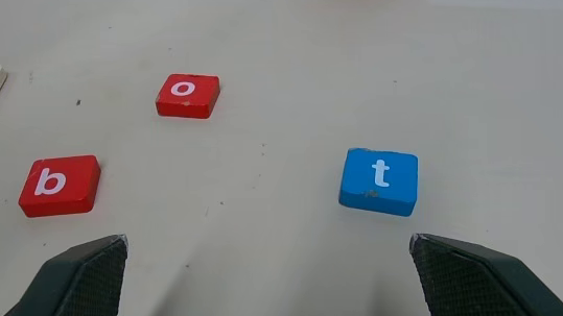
How much jaw opening does the blue block seen at (378, 183) require in cm? Around 3.0 cm
The red letter block seen at (61, 185) — how wide is it in reality in cm? Around 3.3 cm
